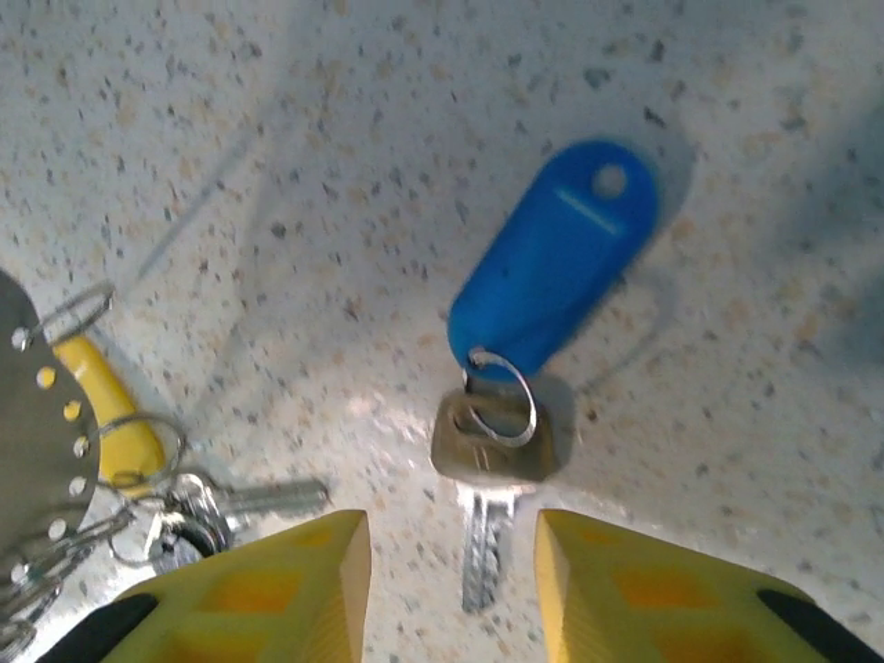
What's the forward offset of the blue tag at 553,254 from the fingertips along the tool axis? 2.5 centimeters forward.
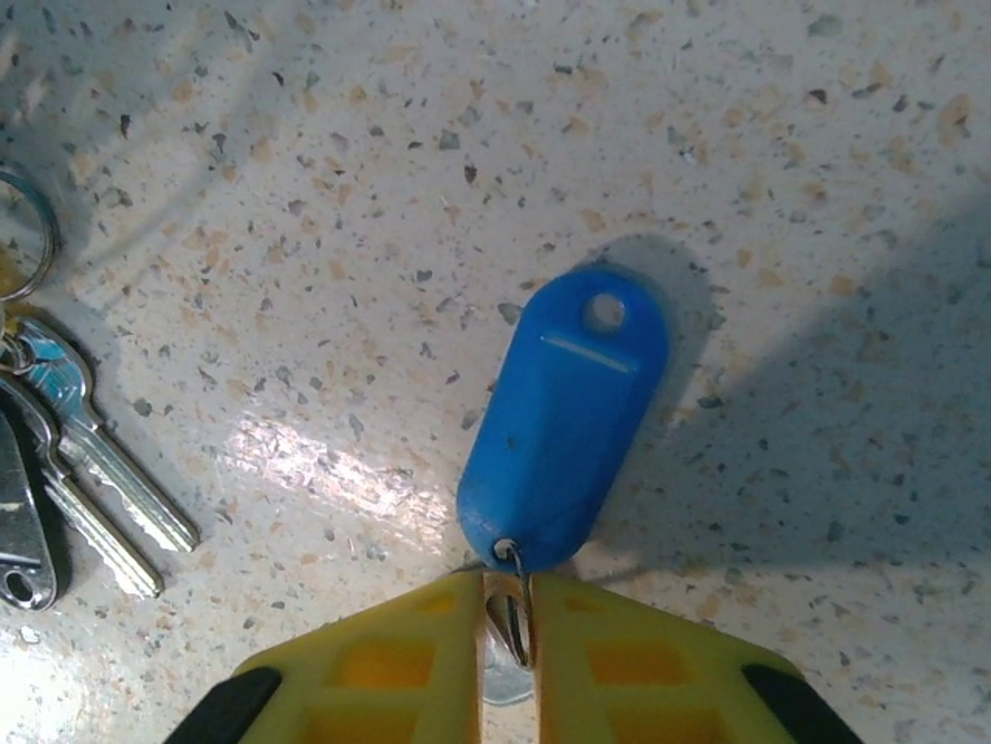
What's the forward offset of the blue tag from the fingertips along the tool axis? 0.8 centimeters forward.
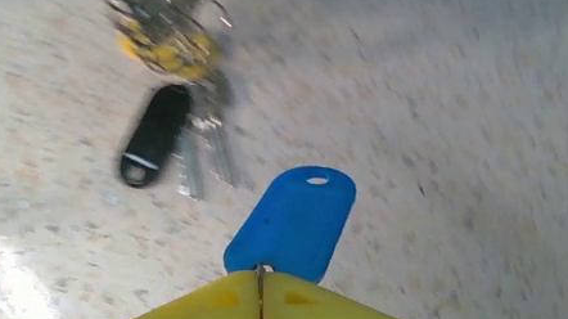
What's the forward offset of the yellow key at 163,49 from the fingertips along the tool axis? 12.0 centimeters forward.
